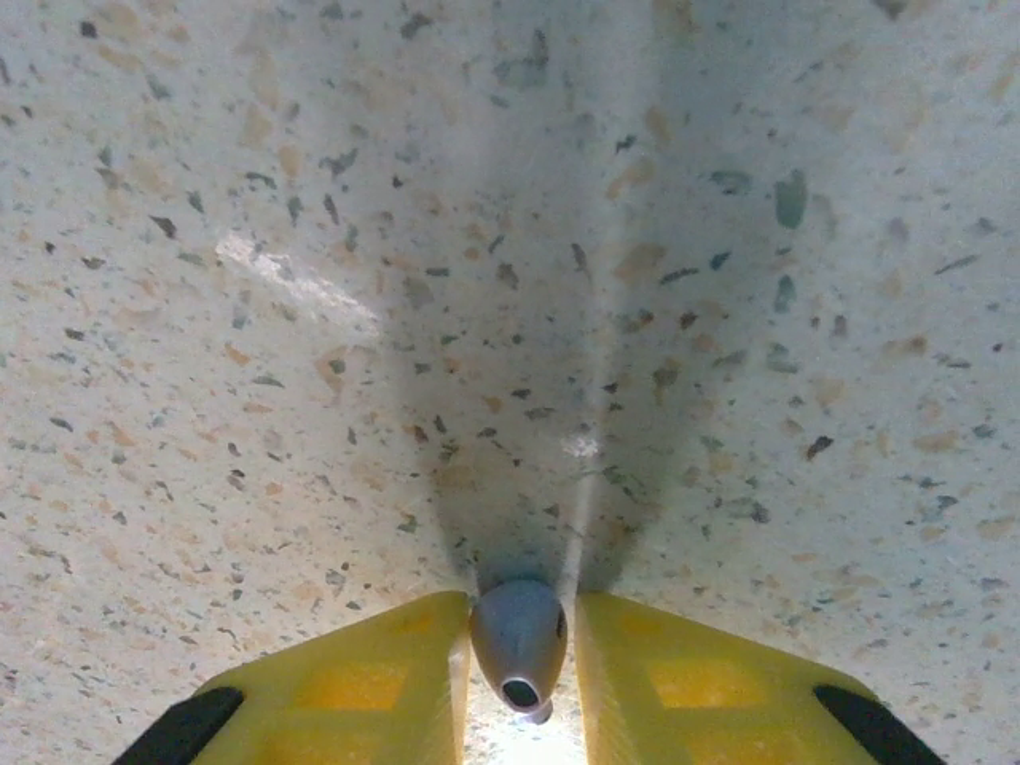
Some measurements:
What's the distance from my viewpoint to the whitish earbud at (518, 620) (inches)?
3.2 in.
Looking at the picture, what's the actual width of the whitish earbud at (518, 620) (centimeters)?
1.2 cm.
